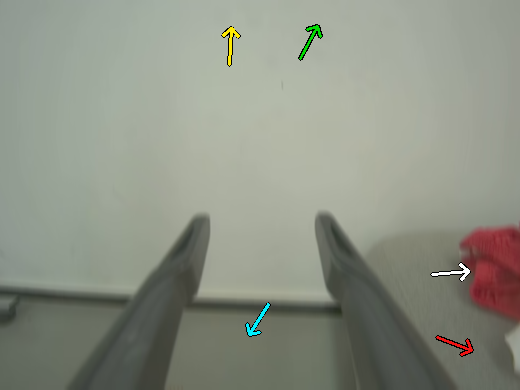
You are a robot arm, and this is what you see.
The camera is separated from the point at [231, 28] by 19 inches.
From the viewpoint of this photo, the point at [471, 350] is 10 inches away.
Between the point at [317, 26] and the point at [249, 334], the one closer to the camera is the point at [317, 26].
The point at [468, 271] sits 13 inches from the camera.
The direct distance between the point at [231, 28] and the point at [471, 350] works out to 23 inches.
